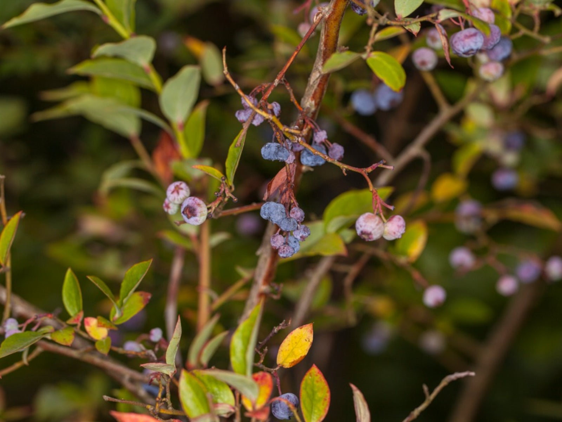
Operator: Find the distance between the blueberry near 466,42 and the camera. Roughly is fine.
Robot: Approximately 14 in.
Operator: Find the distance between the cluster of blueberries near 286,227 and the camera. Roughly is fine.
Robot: Approximately 13 in.
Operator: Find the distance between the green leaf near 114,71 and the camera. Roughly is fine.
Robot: Approximately 17 in.
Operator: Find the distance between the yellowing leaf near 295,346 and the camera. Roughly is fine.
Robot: Approximately 13 in.
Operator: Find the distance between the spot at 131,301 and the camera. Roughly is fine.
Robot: Approximately 14 in.
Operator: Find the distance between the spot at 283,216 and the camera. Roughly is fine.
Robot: Approximately 13 in.
